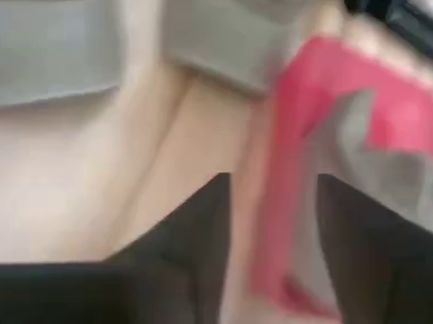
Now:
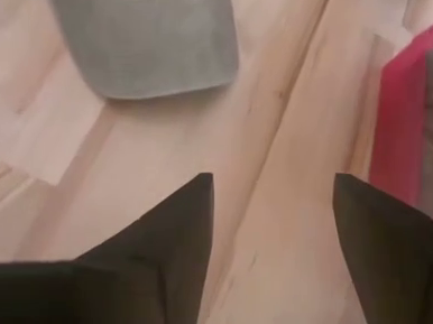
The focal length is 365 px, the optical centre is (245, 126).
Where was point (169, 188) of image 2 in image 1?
[41, 199]
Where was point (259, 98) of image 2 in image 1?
[146, 105]
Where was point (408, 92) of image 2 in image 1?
[293, 99]
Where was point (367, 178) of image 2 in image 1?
[259, 184]
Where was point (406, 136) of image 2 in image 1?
[289, 140]
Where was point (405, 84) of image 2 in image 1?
[292, 91]
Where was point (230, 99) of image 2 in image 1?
[114, 107]
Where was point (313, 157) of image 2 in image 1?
[202, 164]
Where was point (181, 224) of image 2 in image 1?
on the gripper
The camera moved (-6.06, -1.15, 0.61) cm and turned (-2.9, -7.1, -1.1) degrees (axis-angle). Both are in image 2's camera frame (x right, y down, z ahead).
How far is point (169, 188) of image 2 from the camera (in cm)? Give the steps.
Same point in image 1: (41, 199)
Lens distortion: small
Corrected for the turn = (41, 199) rotated by (2.9, 7.1, 1.1) degrees = (97, 173)
Shift in x = 97 − 169 = -72 px
Pixels from centre = 97 − 245 = -148 px
Depth = (focal length × move right − pixels from centre × move ahead) ÷ shift = (365 × (-6.06) − (-148) × 0.61) ÷ (-72) = (-2211.9 − (-90.28)) ÷ (-72) = -2121.62 ÷ (-72) = 29.5 cm
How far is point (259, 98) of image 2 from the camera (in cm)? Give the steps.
Same point in image 1: (146, 105)
Lens distortion: small
Corrected for the turn = (146, 105) rotated by (2.9, 7.1, 1.1) degrees = (193, 86)
Shift in x = 193 − 259 = -66 px
Pixels from centre = 193 − 245 = -52 px
Depth = (focal length × move right − pixels from centre × move ahead) ÷ shift = (365 × (-6.06) − (-52) × 0.61) ÷ (-66) = (-2211.9 − (-31.72)) ÷ (-66) = -2180.18 ÷ (-66) = 33.0 cm
